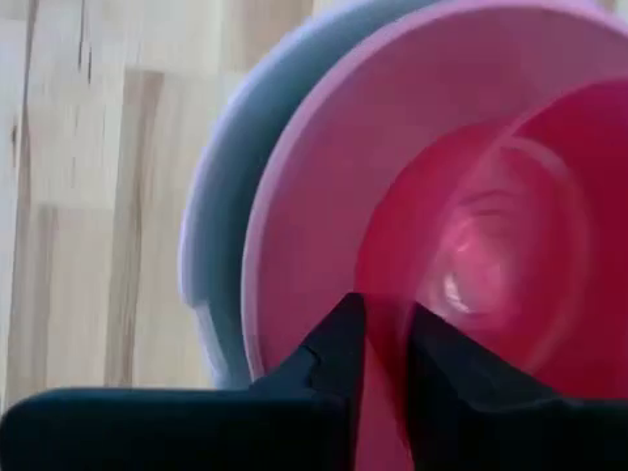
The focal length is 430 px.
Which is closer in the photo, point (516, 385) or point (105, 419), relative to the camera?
point (105, 419)

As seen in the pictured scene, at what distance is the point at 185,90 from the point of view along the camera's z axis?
223 mm

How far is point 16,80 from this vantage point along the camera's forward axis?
8.61 inches

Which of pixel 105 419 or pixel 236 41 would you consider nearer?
pixel 105 419

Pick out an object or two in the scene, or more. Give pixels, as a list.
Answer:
- magenta bowl [529,249]

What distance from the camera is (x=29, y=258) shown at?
8.60 inches

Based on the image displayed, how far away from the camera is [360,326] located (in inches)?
3.26

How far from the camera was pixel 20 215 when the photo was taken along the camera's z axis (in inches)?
8.60

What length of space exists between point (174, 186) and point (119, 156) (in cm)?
3.1

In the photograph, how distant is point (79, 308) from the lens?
0.721ft

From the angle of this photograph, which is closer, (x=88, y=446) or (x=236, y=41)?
(x=88, y=446)

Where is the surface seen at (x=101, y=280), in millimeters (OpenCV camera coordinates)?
(-108, 23, 220)

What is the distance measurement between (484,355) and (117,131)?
0.212 m

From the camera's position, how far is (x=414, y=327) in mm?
81

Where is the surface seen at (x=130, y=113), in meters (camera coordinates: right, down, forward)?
(-0.094, -0.062, 0.221)

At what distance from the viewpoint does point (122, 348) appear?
0.221 metres

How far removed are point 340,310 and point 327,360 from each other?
25 mm

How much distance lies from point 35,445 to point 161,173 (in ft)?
0.658
